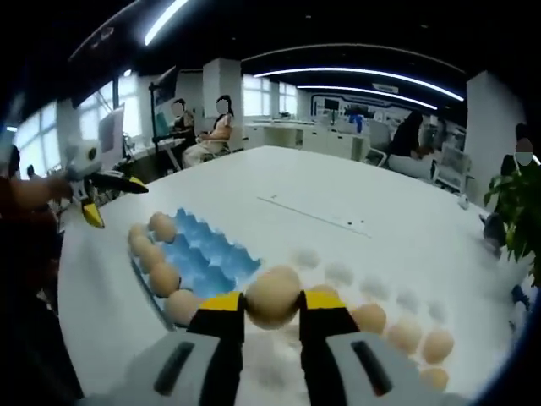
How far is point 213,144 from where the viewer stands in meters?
2.12

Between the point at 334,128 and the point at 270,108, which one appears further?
the point at 270,108

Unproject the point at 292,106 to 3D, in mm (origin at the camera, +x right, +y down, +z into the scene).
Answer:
(744, -3706, 5687)

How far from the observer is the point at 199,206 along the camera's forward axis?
417 millimetres

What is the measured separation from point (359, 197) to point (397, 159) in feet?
5.41

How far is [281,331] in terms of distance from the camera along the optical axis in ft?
0.47

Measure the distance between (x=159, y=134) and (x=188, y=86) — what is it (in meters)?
3.21

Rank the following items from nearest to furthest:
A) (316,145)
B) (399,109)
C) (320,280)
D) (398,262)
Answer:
1. (320,280)
2. (398,262)
3. (316,145)
4. (399,109)

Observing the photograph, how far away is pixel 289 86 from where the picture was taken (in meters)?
5.37

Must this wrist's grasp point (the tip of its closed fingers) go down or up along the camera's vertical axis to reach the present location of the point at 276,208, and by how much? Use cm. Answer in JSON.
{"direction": "up", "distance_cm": 5.5}

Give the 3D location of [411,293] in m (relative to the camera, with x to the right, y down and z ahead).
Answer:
(0.187, 0.115, 0.163)

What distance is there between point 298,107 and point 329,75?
5.705 feet

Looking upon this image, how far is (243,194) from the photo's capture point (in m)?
0.47

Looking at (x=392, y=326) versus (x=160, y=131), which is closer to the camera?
(x=392, y=326)

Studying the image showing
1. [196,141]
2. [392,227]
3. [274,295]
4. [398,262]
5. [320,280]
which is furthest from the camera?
[196,141]

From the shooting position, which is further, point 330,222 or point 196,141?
point 196,141

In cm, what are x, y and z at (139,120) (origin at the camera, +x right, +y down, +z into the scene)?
(-304.4, -200.9, 281.2)

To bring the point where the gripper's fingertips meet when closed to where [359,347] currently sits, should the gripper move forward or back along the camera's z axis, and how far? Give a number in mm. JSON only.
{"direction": "back", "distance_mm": 82}

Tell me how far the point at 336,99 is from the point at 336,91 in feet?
0.98

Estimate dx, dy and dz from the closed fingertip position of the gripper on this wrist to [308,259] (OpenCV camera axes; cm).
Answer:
(3.9, 1.5, 10.6)

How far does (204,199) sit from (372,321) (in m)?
0.45

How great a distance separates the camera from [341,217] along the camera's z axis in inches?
14.66

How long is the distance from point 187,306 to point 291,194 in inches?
14.95

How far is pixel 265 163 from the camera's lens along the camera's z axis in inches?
28.67

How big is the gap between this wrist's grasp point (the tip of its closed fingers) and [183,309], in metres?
0.11

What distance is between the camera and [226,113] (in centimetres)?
208.7

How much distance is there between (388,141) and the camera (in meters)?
1.81
